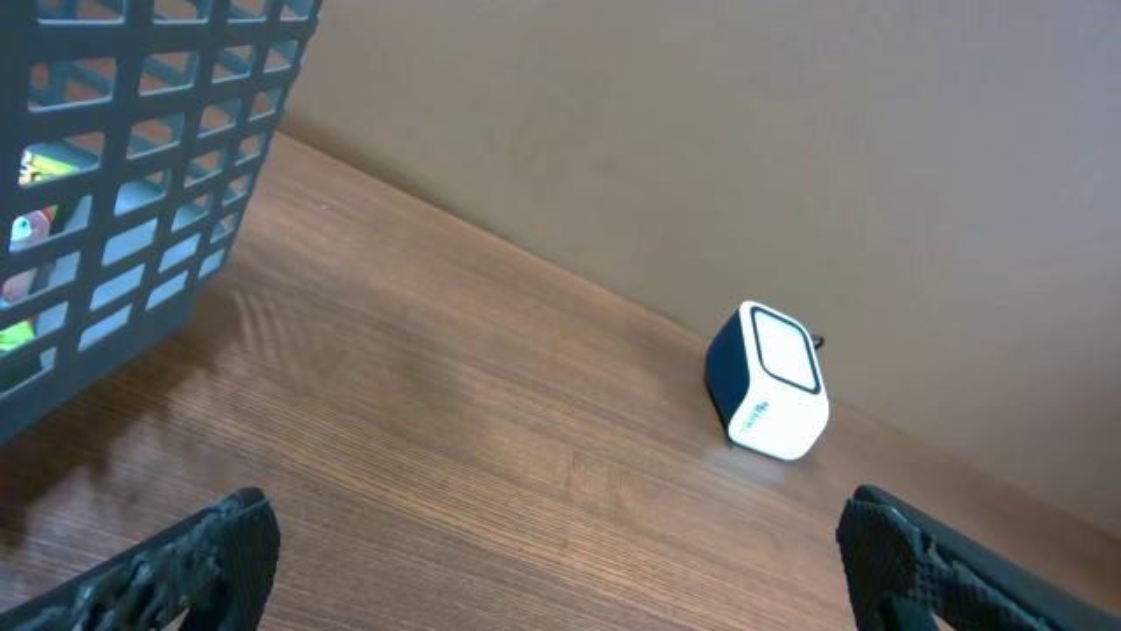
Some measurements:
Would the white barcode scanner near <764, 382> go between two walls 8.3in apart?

Yes.

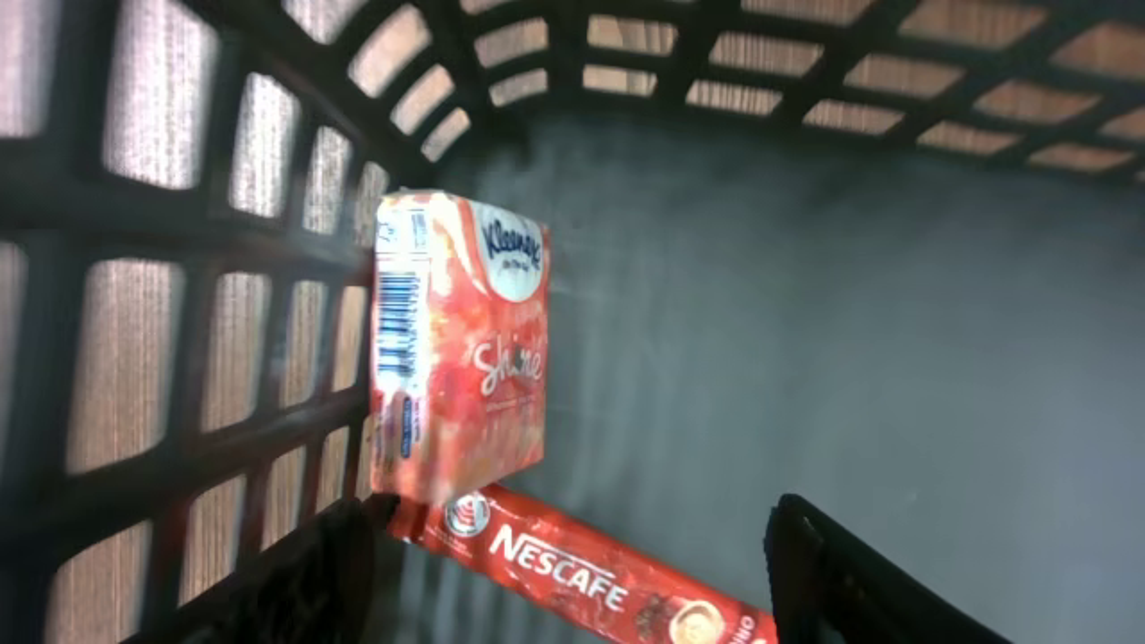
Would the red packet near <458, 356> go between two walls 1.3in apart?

No.

